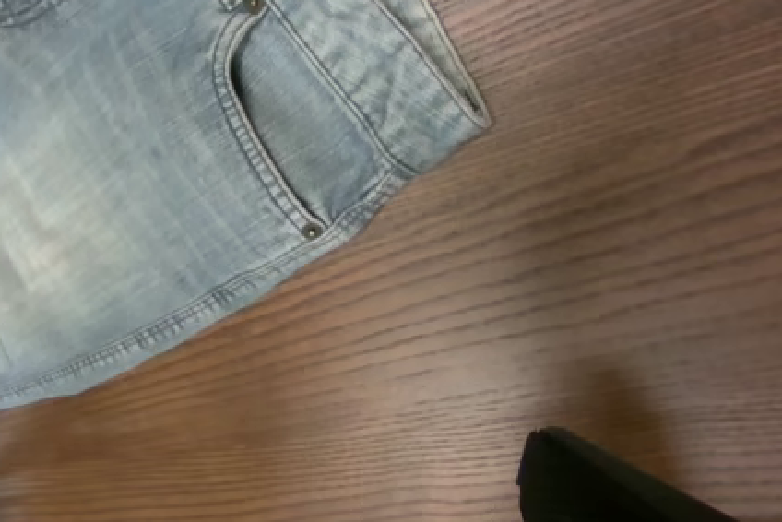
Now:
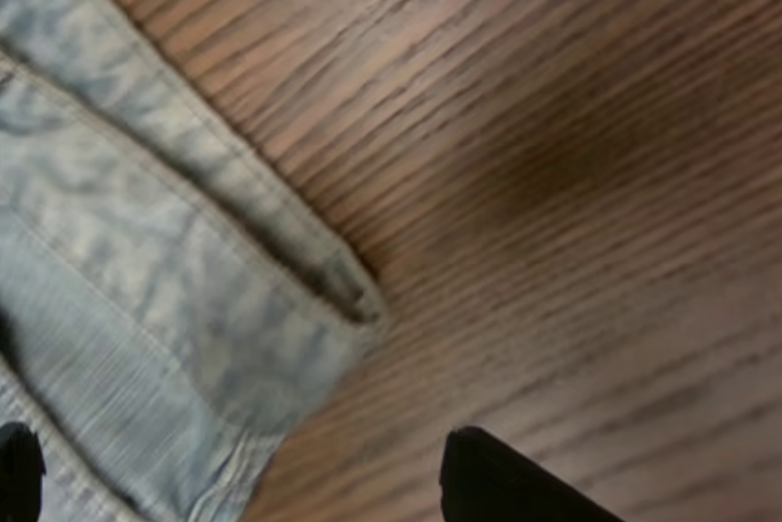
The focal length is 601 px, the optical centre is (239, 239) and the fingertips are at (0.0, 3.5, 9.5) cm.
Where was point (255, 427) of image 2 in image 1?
[401, 165]
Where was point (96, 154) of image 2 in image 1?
out of view
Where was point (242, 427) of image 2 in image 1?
[394, 164]
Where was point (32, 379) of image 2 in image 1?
[256, 126]
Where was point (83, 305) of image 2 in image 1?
[303, 88]
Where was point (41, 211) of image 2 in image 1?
[307, 23]
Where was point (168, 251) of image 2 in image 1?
[382, 61]
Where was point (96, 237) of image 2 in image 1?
[339, 44]
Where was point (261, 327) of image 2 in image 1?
[428, 107]
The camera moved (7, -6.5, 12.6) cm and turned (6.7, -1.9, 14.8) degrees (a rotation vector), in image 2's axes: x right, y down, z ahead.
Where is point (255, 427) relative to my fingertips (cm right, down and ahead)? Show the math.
Match in image 1: (401, 165)
Lens distortion: small
Without the rotation = (401, 165) rotated by (-6.7, 1.9, -14.8) degrees = (405, 193)
Parallax in y = 193 − 427 = -234 px
Pixels from centre = 193 − 239 = -46 px
Depth = (focal length × move down − pixels from centre × move ahead) / parallax = (601 × (-6.5) − (-46) × 12.6) / (-234) = (-3906.5 − (-579.6)) / (-234) = -3326.9 / (-234) = 14.2 cm
Right of the camera = (x − centre x) × depth / focal length = (255 − 239) × 14.2 / 601 = 0.4 cm
Down from the camera = (y − centre y) × depth / focal length = (427 − 239) × 14.2 / 601 = 4.4 cm
From the fingertips = (right, down, depth) − fingertips = (0.4, 4.4, 14.2) − (0.0, 3.5, 9.5) = (0.4, 0.9, 4.7) cm
Between the fingers? no
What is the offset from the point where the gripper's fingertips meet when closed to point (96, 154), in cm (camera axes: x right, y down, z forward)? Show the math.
Match in image 1: out of view, so can't triangulate
Estimated depth ≈ 14.9 cm
Right of the camera = (x − centre x) × depth / focal length = (96 − 239) × 14.9 / 601 = -3.5 cm
Down from the camera = (y − centre y) × depth / focal length = (154 − 239) × 14.9 / 601 = -2.1 cm
From the fingertips = (right, down, depth) − fingertips = (-3.5, -2.1, 14.9) − (0.0, 3.5, 9.5) = (-3.5, -5.6, 5.4) cm
Between the fingers? no
